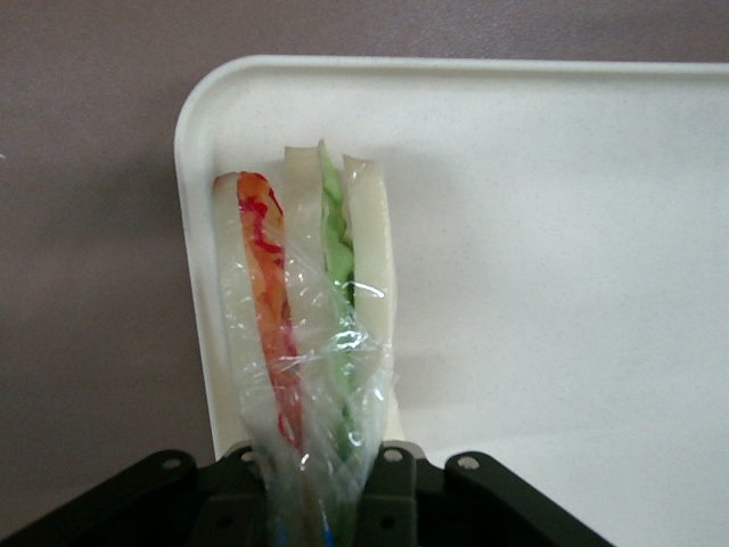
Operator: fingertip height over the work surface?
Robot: The tool tip's height over the work surface is 4.1 centimetres.
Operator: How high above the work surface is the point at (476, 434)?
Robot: Measured up from the work surface, the point at (476, 434) is at 0.0 centimetres.
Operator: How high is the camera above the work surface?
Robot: The lens's height over the work surface is 17.7 centimetres.
